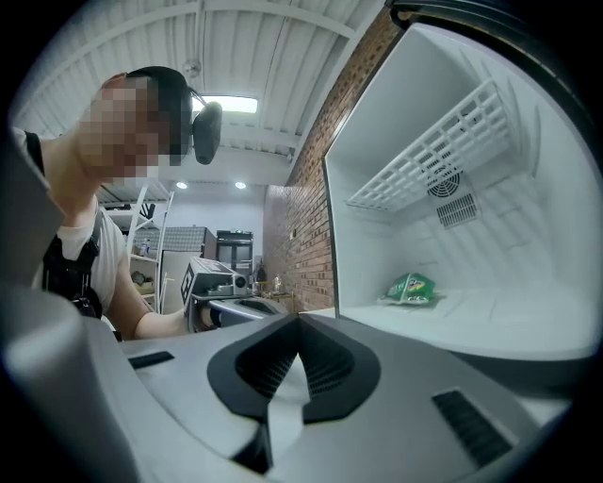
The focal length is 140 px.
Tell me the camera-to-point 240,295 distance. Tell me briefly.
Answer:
Point 240,295 sits about 21.3cm away.
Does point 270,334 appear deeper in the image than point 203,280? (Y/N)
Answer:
N.
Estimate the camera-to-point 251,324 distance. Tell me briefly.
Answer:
Around 8.1cm.
